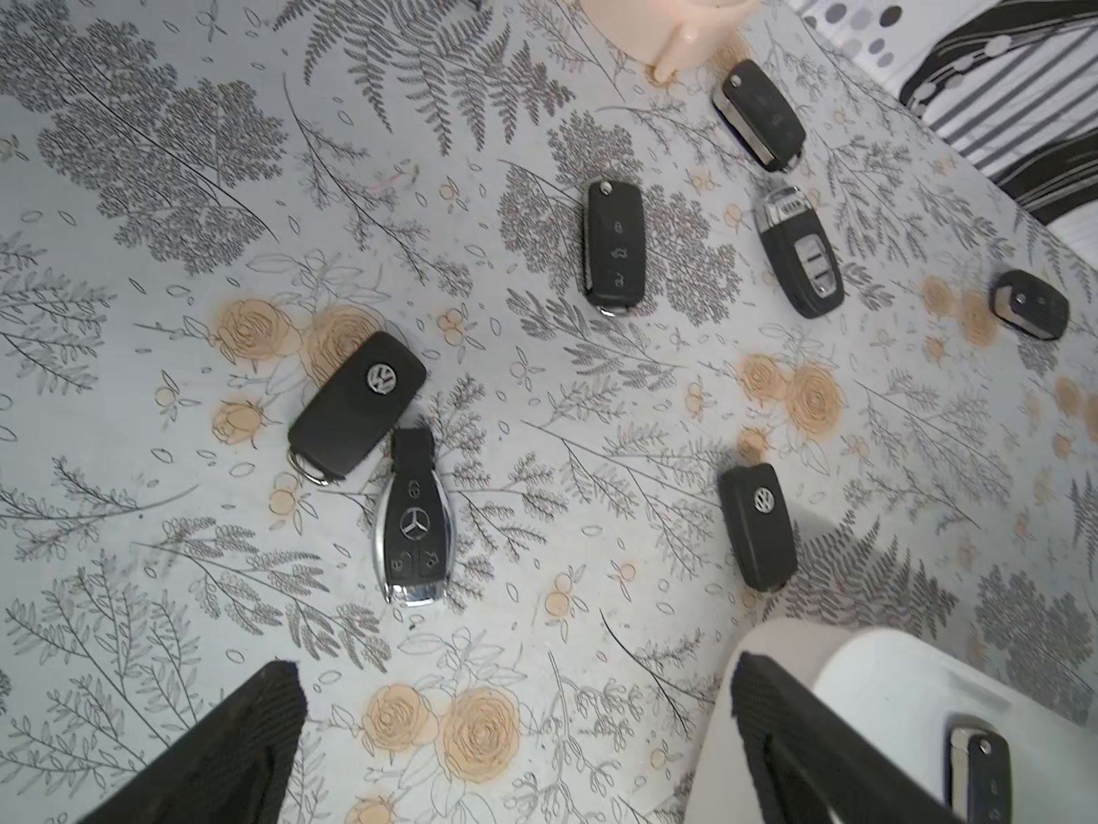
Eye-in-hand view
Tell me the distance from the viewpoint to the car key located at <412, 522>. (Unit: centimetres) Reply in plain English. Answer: The car key located at <412, 522> appears at a camera distance of 20.8 centimetres.
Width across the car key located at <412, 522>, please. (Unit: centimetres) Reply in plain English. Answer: Measured across, the car key located at <412, 522> comes to 3.3 centimetres.
